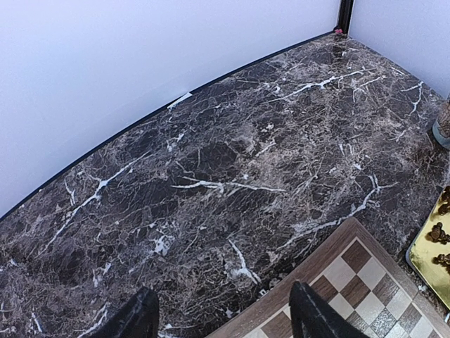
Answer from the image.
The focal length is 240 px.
The sideways correction needed to align the end effector with the gold tray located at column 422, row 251 is 292 millimeters right.
Only counting the approach direction, the gold tray is forward of the fingertip plane by 118 millimeters.
